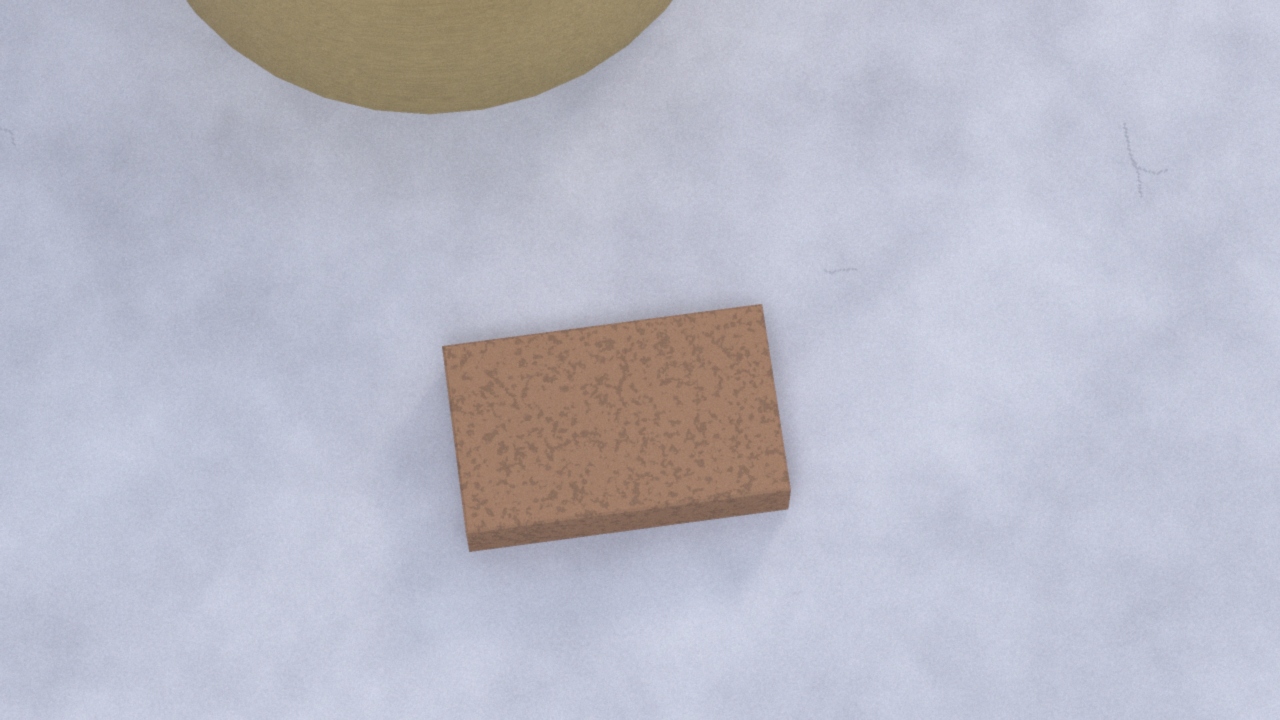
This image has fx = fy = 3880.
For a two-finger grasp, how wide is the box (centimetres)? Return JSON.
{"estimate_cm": 6.2}

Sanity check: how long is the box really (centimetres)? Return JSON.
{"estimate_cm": 9.7}

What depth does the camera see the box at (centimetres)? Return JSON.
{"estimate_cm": 116.1}

